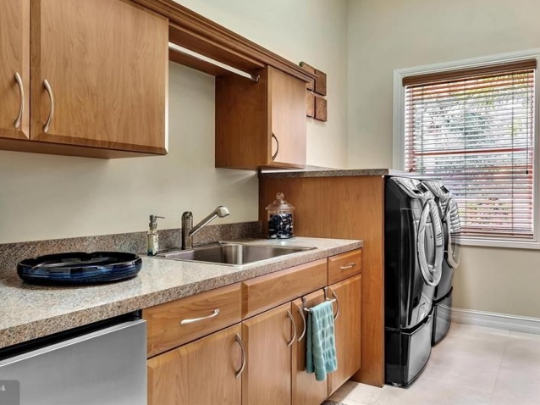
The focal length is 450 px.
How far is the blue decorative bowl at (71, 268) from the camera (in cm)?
132.3
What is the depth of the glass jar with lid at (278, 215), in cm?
275.8
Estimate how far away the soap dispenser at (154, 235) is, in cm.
204.1
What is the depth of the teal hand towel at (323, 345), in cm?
203.1
